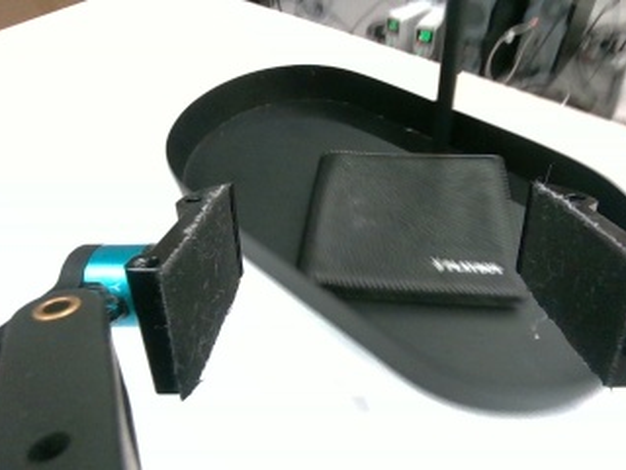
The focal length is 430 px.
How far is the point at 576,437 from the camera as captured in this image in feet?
0.535

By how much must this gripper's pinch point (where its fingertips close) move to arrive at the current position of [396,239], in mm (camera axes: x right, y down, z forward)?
(26, -4, 106)

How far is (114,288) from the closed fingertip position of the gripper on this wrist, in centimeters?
6.2

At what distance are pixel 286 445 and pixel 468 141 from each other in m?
0.202

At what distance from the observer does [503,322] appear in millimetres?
199

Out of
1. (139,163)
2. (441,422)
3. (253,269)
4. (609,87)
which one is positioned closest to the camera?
(441,422)

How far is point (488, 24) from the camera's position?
1.271m

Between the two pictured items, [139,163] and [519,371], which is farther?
[139,163]

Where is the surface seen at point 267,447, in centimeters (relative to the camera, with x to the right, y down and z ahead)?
(-1.8, 8.6, 17.4)

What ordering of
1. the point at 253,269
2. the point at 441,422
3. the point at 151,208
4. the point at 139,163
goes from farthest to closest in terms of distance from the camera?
1. the point at 139,163
2. the point at 151,208
3. the point at 253,269
4. the point at 441,422

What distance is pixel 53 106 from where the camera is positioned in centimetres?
36.1

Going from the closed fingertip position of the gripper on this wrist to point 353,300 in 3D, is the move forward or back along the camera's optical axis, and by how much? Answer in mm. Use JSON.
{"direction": "forward", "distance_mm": 98}

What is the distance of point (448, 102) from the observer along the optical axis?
246 mm

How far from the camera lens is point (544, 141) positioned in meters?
0.296

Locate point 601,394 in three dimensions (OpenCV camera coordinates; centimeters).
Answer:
(12.4, 6.9, 17.2)

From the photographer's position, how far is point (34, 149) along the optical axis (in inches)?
12.74

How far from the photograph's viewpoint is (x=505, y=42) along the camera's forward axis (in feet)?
4.449

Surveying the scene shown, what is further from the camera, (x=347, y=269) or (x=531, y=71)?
(x=531, y=71)

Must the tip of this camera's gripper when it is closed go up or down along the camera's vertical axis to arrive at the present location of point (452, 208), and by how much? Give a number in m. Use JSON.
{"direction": "up", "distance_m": 0.021}

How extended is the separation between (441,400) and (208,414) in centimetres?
9.9

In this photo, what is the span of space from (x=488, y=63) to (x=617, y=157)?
1.293m

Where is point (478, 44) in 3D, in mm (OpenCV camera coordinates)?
(532, -613, 1323)

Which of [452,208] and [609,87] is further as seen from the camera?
[609,87]

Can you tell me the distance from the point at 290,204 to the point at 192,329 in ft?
0.597

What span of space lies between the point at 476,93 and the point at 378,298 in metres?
0.233

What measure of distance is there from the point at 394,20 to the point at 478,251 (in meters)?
1.570

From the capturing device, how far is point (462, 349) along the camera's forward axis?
0.191 m
